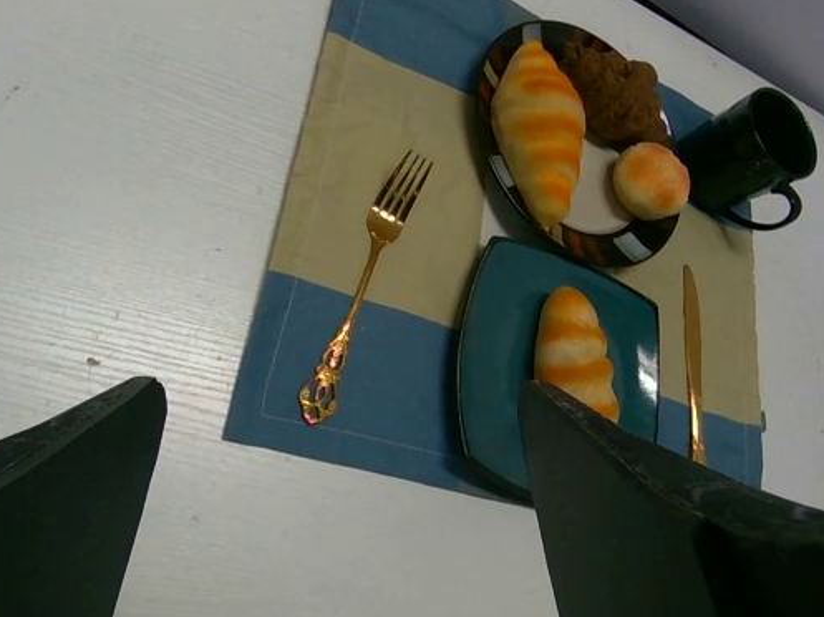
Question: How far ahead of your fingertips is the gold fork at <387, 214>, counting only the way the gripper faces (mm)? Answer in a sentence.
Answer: In the gripper's forward direction, the gap from the tips to the gold fork at <387, 214> measures 269 mm.

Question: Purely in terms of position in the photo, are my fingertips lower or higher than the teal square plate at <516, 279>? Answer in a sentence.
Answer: The fingertips are lower in the photo.

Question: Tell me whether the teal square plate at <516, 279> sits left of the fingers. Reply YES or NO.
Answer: NO

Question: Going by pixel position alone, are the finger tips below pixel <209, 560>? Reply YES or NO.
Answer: NO.

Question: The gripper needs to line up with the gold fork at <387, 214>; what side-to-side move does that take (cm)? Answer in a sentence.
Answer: Relative to the jaws, the side-to-side position of the gold fork at <387, 214> is 2.1 cm right.

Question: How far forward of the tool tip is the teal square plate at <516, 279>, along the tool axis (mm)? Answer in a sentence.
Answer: The teal square plate at <516, 279> lies ahead of the gripper tips, along the gripper axis, by 245 mm.

